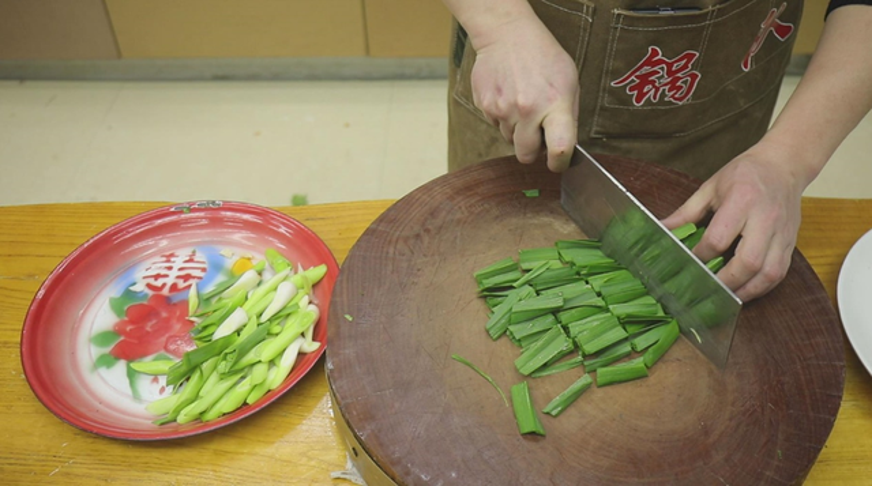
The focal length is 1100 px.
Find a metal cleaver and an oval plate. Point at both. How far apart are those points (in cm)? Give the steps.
Metal cleaver: pixel (653, 255), depth ≈ 94.6 cm
Oval plate: pixel (160, 281), depth ≈ 106.3 cm
Difference in the image plane ≈ 45.6 cm
Depth difference = 106.3 − 94.6 = 11.7 cm
Total distance = √(difference in the image plane² + depth difference²) = √(45.6² + 11.7²) = 47.1 cm
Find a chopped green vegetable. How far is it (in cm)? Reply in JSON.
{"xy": [481, 375], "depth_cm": 90.9}
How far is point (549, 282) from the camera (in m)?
0.971
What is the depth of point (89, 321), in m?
1.033
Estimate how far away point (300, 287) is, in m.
1.036
